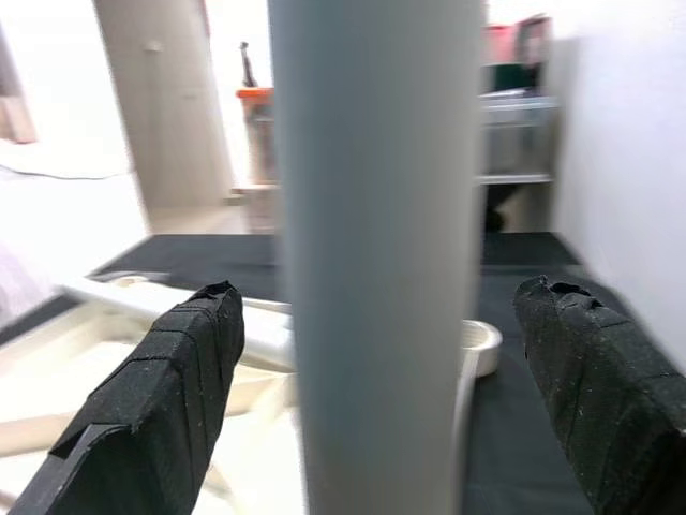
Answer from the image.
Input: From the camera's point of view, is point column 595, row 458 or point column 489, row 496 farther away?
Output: point column 489, row 496
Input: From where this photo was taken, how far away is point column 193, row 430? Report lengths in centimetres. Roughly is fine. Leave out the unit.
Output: 7
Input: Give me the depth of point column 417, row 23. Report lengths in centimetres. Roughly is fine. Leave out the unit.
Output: 7
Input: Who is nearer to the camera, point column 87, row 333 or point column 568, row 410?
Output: point column 568, row 410
